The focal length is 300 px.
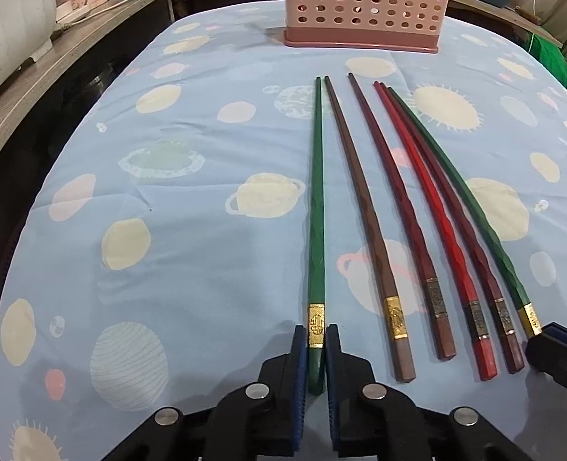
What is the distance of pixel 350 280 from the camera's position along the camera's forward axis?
0.14 meters

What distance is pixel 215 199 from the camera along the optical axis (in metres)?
0.17

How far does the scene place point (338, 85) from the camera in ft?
0.76

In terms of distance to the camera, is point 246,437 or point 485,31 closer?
point 246,437

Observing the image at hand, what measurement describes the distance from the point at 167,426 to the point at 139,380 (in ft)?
0.24

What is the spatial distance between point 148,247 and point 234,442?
0.415 ft

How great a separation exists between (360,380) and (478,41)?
52.1cm

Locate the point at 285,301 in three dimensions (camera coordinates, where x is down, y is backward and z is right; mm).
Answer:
(33, -135, 1)

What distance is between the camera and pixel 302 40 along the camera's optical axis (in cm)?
28.3

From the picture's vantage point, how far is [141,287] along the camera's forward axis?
144 millimetres

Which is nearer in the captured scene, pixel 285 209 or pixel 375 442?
pixel 375 442

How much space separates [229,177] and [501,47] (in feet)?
1.71

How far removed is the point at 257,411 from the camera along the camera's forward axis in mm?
70

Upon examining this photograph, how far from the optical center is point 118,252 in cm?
15.7

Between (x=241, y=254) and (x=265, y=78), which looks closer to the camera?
(x=241, y=254)

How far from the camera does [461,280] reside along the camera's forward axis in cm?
13.0

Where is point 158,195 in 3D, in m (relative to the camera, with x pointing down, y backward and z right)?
(-0.023, -0.177, -0.080)

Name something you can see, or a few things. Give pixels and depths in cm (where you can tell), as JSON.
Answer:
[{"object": "blue planet-print tablecloth", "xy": [171, 243], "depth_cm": 15.7}, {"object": "wooden counter", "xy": [26, 103]}]
